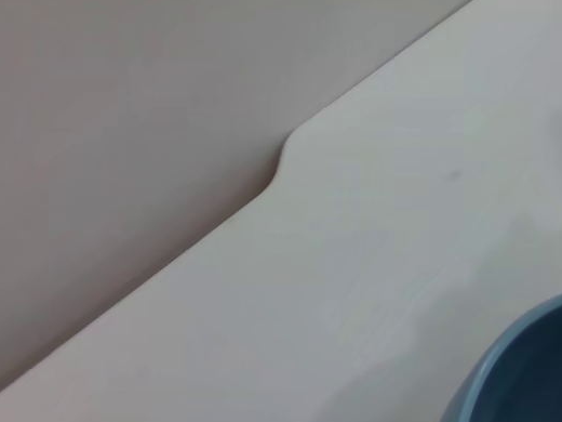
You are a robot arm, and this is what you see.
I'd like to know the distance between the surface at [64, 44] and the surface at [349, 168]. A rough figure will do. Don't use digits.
two hundred four millimetres
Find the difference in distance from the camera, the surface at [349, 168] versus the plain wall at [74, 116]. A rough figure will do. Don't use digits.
one hundred thirty millimetres
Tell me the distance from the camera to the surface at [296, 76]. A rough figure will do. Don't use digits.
three hundred ninety-nine millimetres
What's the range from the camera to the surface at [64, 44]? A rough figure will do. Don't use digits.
two hundred sixty millimetres
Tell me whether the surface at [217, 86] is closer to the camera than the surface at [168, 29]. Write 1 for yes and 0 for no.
0
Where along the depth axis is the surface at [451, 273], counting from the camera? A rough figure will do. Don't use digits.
three hundred sixty-one millimetres
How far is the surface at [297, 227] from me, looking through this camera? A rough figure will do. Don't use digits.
three hundred eighty-two millimetres
